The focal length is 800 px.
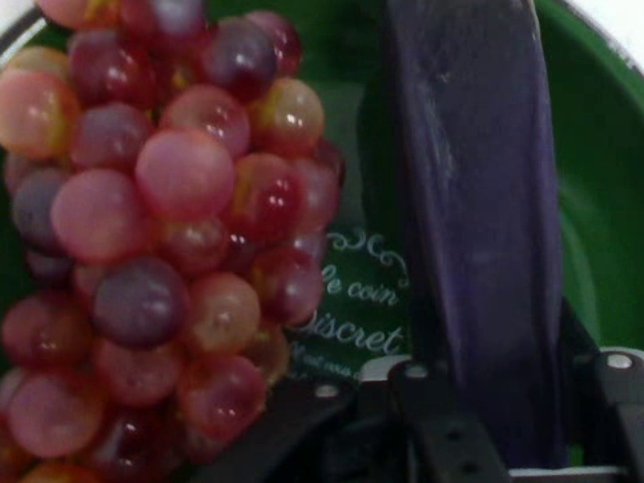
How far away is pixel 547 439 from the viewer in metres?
0.168

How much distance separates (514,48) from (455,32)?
13mm

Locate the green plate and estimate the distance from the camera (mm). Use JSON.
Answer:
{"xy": [640, 240], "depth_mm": 227}

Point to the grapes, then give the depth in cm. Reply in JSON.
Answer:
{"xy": [148, 254], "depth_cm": 18.0}

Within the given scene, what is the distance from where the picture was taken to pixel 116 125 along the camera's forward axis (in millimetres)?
188

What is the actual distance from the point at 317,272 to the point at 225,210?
0.033m

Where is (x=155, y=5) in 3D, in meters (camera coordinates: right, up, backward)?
(-0.039, 0.056, -0.195)

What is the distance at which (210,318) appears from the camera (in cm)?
18.8

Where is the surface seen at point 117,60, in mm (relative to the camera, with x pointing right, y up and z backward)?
(-49, 44, -199)

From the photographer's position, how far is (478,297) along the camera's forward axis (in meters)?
0.171

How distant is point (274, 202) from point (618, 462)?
0.097 m

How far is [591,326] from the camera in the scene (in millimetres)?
232

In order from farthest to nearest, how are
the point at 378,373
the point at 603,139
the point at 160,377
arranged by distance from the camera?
the point at 603,139 > the point at 160,377 > the point at 378,373

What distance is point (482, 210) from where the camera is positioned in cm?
17.2

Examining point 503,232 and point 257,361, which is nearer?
point 503,232

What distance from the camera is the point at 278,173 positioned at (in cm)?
18.6

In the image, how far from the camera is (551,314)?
17.0 centimetres

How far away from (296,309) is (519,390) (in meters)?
0.061

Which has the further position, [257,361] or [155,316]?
[257,361]

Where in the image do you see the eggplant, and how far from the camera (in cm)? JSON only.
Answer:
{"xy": [482, 200], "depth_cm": 17.2}
